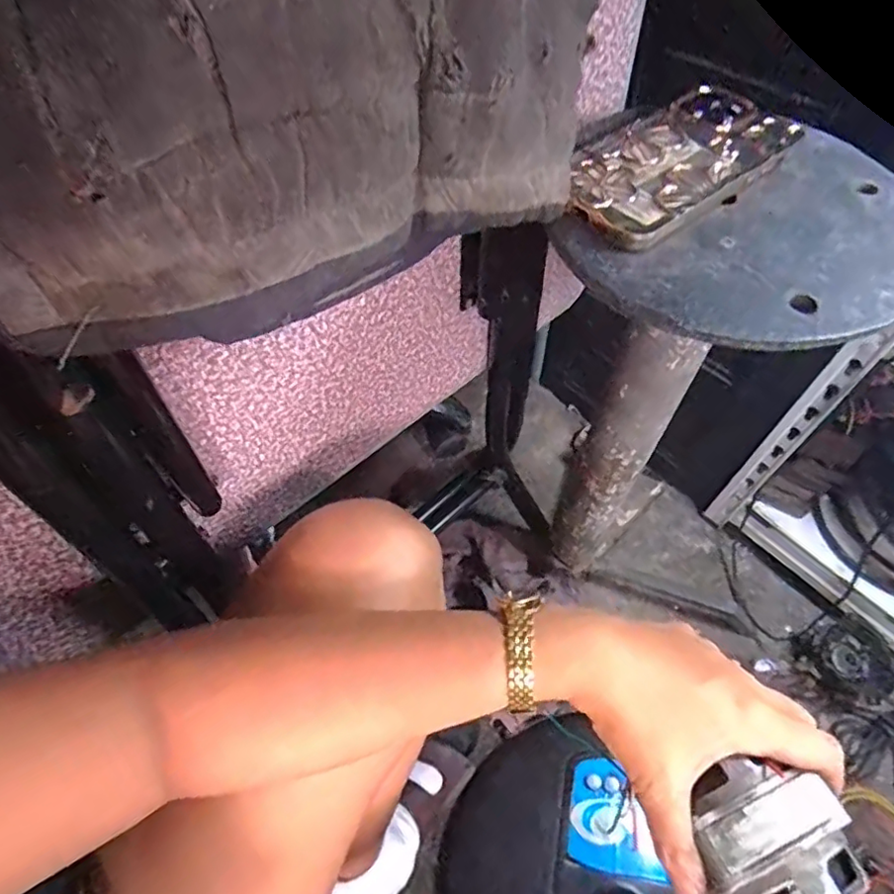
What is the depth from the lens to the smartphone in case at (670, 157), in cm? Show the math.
Edges: (573, 214), (759, 108)
Actual size across the view ≈ 12.7 cm
Apparent size = √((759 − 573)² + (214 − 108)²) = 214 px
Focal length ≈ 590 px
Depth = focal length × actual size ÷ apparent size = 590 × 12.7 ÷ 214 = 35.0 cm
